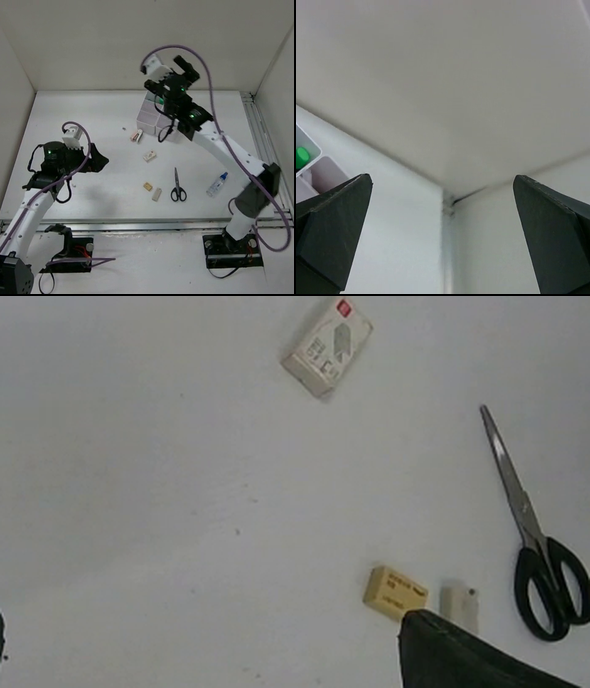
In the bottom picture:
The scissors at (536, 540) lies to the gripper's right.
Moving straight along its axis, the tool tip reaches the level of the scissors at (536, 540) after 189 mm.
